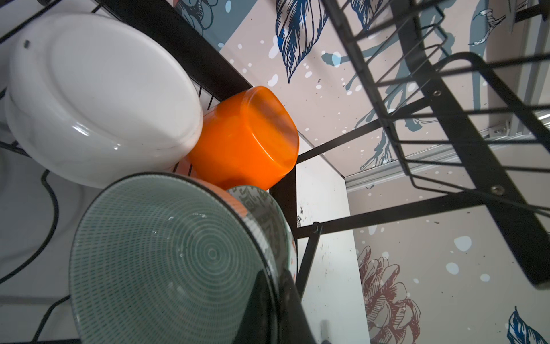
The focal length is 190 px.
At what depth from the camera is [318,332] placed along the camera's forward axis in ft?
1.029

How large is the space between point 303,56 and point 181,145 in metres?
0.332

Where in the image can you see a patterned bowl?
[261, 205]

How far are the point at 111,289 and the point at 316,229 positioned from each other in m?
0.167

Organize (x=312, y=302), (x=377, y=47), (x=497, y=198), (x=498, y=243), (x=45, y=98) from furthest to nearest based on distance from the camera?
(x=498, y=243)
(x=377, y=47)
(x=312, y=302)
(x=497, y=198)
(x=45, y=98)

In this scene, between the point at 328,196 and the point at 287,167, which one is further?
the point at 328,196

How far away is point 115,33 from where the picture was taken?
0.129 meters

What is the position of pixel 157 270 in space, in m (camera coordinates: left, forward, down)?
(0.077, 0.128, 0.063)

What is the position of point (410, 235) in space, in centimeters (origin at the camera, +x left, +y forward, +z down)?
(-37.8, 53.2, 17.2)

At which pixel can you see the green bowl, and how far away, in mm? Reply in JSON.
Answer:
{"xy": [166, 253], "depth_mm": 130}

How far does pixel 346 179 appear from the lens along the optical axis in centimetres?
70.3

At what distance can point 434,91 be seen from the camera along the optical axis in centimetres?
18.3

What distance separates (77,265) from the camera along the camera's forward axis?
10.2 centimetres

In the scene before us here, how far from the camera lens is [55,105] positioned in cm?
9.7

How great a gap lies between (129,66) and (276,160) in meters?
0.130

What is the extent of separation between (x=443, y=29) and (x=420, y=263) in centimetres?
48.7

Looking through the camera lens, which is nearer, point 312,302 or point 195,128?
point 195,128

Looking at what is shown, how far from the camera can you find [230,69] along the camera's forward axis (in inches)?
9.26

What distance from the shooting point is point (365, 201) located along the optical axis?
65.9cm
